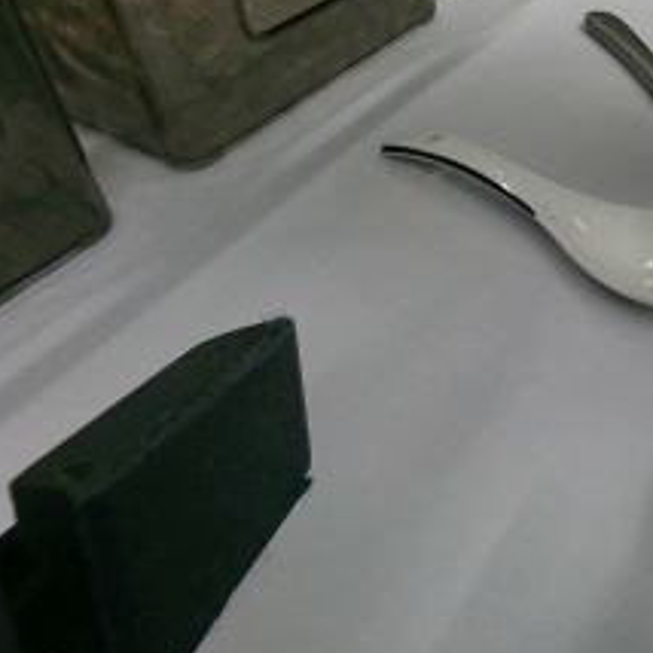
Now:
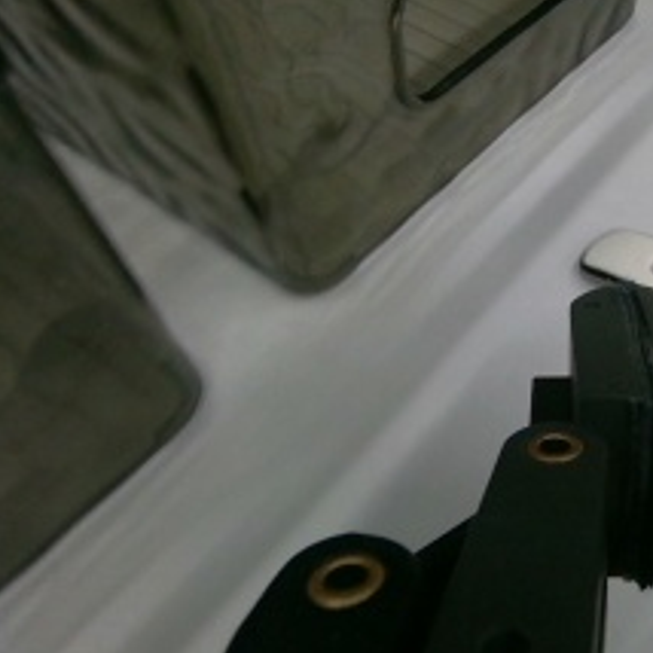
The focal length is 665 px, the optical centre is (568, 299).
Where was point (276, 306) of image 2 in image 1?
[164, 178]
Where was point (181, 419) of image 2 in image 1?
[97, 236]
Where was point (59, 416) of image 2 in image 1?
[17, 191]
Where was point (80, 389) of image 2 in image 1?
[31, 177]
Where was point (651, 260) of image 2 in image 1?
[425, 136]
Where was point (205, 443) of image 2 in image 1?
[114, 248]
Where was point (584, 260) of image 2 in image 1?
[384, 145]
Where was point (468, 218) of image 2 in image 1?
[305, 129]
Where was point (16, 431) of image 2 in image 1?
out of view
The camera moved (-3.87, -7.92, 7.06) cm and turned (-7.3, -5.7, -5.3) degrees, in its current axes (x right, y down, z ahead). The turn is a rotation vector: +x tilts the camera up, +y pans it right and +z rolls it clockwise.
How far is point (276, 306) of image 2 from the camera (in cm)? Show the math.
Same point in image 1: (164, 178)
Lens distortion: small
With the camera's turn undone = (164, 178) rotated by (7.3, 5.7, 5.3) degrees = (254, 63)
Disparity in y = 63 − 306 = -243 px
Pixels from centre = 63 − 299 = -236 px
Depth = (focal length × move down − pixels from centre × move ahead) / disparity = (665 × (-7.92) − (-236) × 7.06) / (-243) = (-5266.8 − (-1666.16)) / (-243) = -3600.64 / (-243) = 14.8 cm
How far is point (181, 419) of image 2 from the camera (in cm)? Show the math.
Same point in image 1: (97, 236)
Lens distortion: small
With the camera's turn undone = (97, 236) rotated by (7.3, 5.7, 5.3) degrees = (192, 117)
Disparity in y = 117 − 419 = -302 px
Pixels from centre = 117 − 299 = -182 px
Depth = (focal length × move down − pixels from centre × move ahead) / disparity = (665 × (-7.92) − (-182) × 7.06) / (-302) = (-5266.8 − (-1284.92)) / (-302) = -3981.88 / (-302) = 13.2 cm
